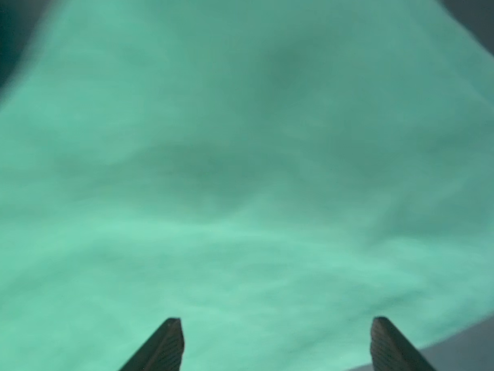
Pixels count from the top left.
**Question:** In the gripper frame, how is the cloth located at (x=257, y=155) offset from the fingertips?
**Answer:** left: 0.4 centimeters; up: 3.9 centimeters; forward: 6.6 centimeters

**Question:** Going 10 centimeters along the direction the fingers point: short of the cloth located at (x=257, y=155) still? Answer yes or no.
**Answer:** no

